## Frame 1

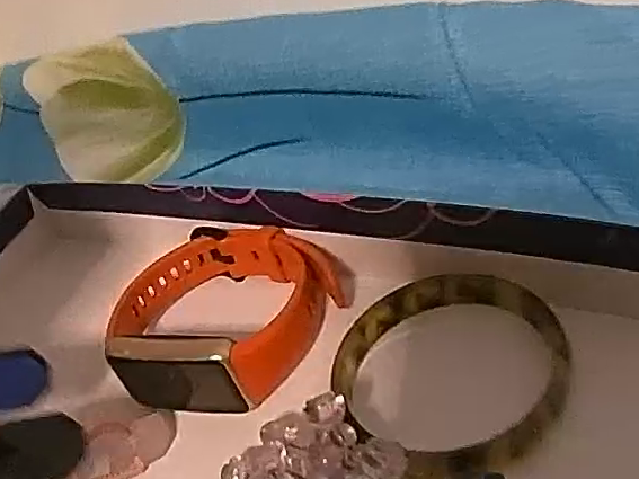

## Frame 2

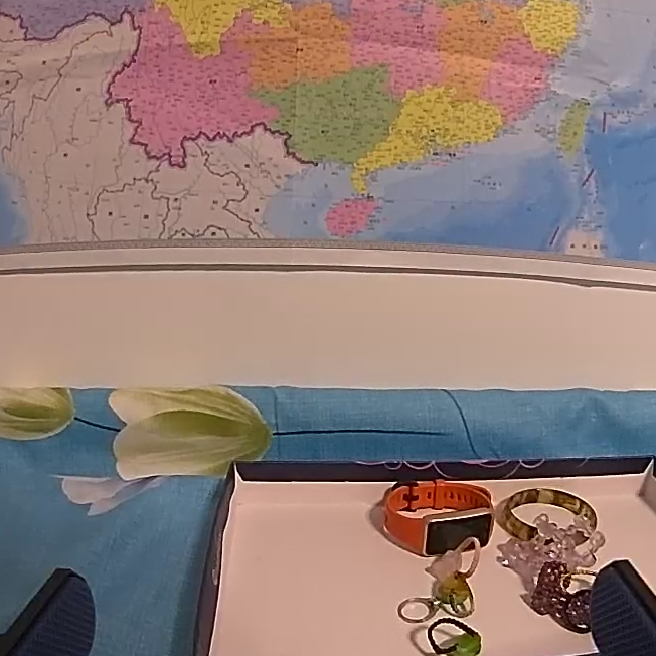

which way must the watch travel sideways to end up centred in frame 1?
right
